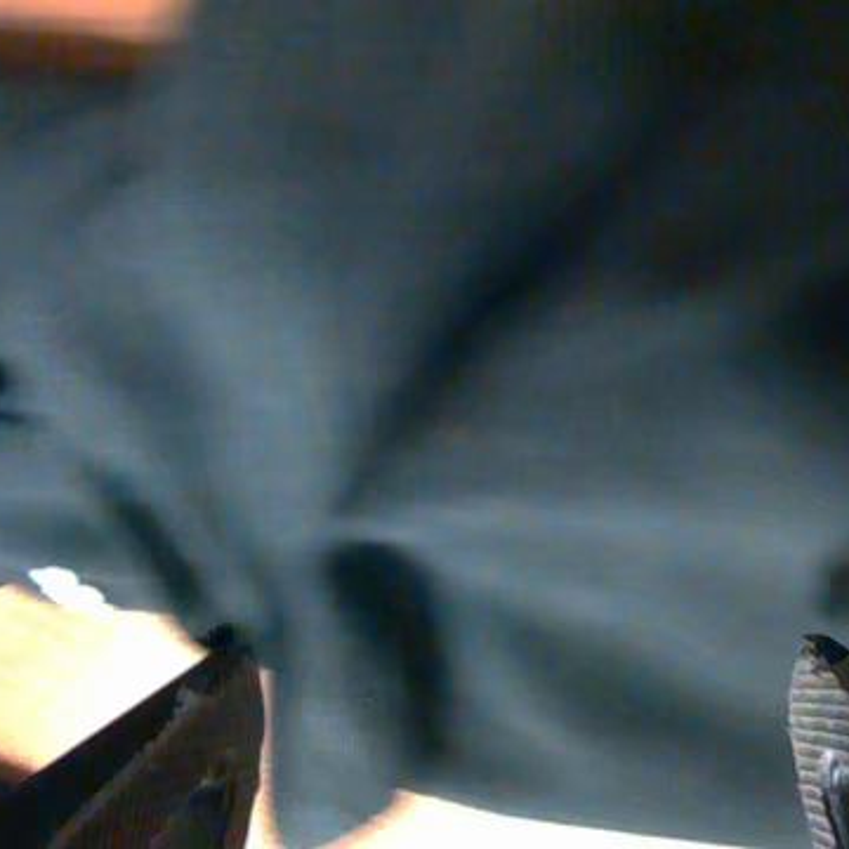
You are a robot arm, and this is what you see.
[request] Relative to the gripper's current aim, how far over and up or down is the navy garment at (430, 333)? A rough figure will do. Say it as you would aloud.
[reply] left by two centimetres, up by three centimetres
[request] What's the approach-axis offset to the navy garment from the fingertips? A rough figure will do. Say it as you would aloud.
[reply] five centimetres
